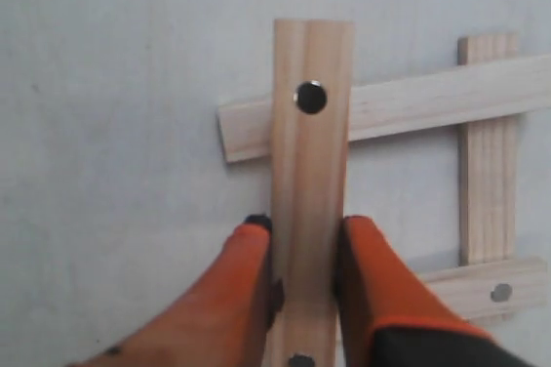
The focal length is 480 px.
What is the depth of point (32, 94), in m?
0.140
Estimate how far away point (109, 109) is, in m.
0.146
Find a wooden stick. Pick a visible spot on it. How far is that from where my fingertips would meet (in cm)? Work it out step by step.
Where the fingertips would meet: at (308, 250), depth ≈ 12.0 cm
Wooden stick: at (313, 50), depth ≈ 9.5 cm
Forward = object depth - fingertip depth = 9.5 - 12.0 = -2.5 cm
Right of the fingertips ≈ 0.1 cm
Down from the fingertips ≈ -4.6 cm
Straight-line distance = √(forward² + right² + down²) = √((-2.5)² + 0.1² + (-4.6)²) = 5.2 cm
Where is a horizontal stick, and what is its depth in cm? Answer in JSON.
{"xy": [486, 90], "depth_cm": 16.2}
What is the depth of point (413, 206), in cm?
17.8
